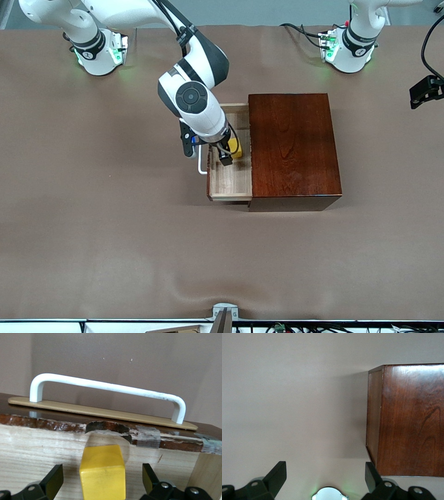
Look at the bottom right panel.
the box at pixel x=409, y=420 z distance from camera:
15.2 inches
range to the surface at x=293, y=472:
27.8 inches
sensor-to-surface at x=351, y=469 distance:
26.8 inches
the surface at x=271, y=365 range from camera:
22.7 inches
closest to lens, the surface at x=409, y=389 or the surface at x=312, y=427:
the surface at x=409, y=389
